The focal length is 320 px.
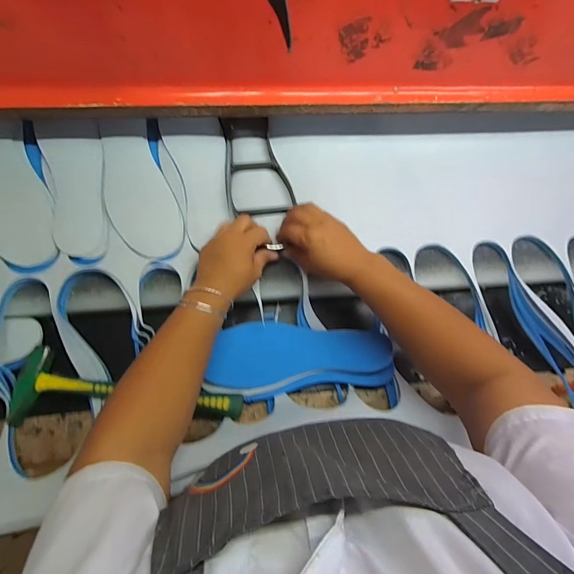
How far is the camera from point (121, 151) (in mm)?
494

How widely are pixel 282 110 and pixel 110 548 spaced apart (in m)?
0.51

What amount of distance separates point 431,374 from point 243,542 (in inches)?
11.31

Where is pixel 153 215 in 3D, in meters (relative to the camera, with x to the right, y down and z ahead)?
(-0.199, -0.106, 0.480)

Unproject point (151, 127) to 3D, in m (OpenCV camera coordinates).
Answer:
(-0.213, -0.251, 0.509)

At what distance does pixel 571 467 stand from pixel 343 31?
488mm

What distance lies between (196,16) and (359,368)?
1.580 ft

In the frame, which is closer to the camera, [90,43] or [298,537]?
[298,537]

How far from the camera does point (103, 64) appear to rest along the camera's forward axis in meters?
0.40

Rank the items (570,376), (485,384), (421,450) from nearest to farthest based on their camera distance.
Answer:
(421,450), (485,384), (570,376)

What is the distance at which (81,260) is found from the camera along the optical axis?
1.504 ft

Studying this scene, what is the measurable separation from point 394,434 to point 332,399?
0.681ft

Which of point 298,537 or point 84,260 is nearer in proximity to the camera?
point 298,537

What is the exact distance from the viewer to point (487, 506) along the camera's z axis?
206 mm

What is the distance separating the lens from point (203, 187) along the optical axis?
1.644 feet

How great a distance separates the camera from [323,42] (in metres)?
0.40

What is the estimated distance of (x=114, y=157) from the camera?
1.613 feet

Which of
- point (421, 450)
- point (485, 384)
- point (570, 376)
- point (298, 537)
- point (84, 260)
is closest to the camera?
point (298, 537)

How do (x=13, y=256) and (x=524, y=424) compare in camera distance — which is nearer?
(x=524, y=424)

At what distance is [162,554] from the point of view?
20.5 centimetres

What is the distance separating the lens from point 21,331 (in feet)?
1.49

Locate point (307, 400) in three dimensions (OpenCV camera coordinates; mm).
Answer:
(30, 167, 476)

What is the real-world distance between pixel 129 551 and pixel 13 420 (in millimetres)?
321
